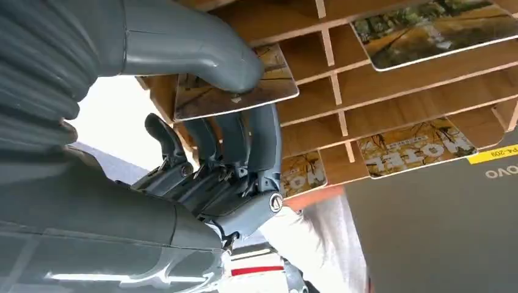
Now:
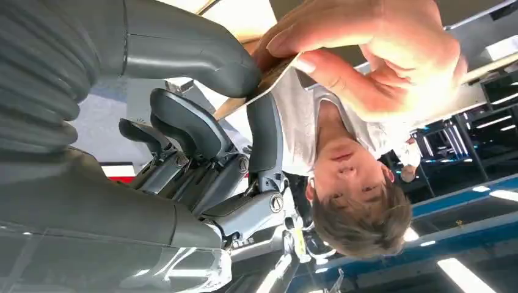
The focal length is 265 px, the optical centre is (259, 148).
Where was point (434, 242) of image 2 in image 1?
out of view
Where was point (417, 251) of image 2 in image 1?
out of view
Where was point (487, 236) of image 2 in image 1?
out of view
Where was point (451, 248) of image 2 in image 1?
out of view
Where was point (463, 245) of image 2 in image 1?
out of view
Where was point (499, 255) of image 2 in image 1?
out of view
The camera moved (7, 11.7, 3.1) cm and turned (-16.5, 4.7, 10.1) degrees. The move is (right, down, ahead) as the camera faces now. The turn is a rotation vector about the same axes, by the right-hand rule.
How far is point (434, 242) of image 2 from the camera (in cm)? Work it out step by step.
In image 1: out of view, so can't triangulate
Depth: about 331.3 cm
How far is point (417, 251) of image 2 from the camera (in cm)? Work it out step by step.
In image 1: out of view, so can't triangulate
Depth: about 339.8 cm
